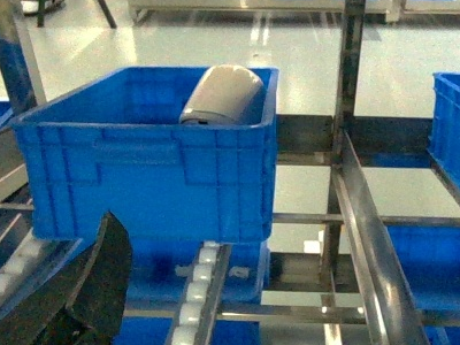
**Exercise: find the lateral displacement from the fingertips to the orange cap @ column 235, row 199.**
not in this picture

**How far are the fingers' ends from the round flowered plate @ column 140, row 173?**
not visible

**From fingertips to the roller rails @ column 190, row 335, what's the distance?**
~41.9 centimeters

